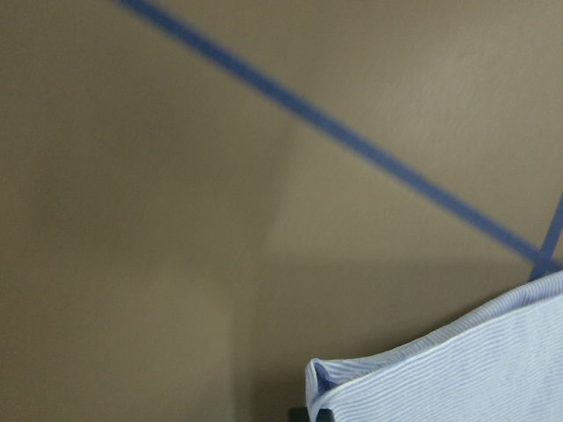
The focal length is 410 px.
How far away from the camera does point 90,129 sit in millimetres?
201

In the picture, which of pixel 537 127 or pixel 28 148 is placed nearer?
pixel 28 148

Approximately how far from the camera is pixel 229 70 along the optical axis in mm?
217

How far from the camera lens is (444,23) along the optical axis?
24.5cm

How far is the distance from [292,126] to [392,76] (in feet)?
0.22

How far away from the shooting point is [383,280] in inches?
9.20

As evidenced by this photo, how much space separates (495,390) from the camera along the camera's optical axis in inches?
9.57

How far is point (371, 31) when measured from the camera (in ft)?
0.77

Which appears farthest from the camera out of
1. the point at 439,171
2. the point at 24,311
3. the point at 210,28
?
the point at 439,171

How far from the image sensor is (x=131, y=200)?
20.5cm

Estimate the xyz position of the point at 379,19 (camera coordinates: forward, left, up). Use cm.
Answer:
(23.5, -5.6, 11.2)

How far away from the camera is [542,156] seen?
259 millimetres

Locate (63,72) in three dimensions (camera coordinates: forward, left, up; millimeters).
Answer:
(199, 106, 69)

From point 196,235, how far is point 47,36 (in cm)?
12.1

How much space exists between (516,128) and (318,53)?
5.29 inches

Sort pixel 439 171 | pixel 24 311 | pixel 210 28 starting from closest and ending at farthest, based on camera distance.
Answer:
pixel 24 311
pixel 210 28
pixel 439 171

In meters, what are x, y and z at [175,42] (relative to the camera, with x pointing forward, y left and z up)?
(0.211, 0.055, 0.088)

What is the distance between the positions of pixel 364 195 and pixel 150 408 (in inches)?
6.23

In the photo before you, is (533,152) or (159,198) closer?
(159,198)

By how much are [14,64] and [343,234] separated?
0.18m

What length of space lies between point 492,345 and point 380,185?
116 millimetres

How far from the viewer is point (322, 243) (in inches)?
8.90
